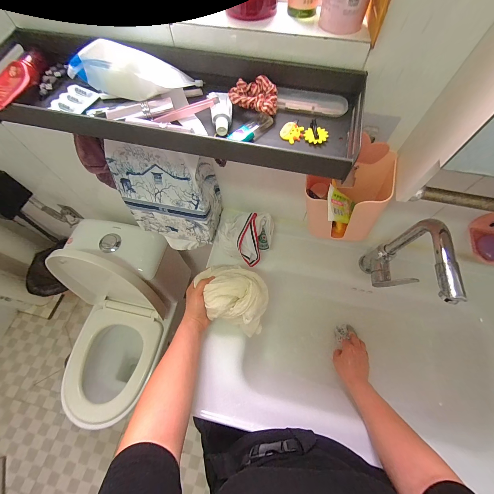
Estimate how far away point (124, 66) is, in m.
0.277
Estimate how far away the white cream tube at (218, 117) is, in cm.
32.3
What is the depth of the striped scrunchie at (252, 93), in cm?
31.3
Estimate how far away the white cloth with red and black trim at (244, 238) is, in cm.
58.1
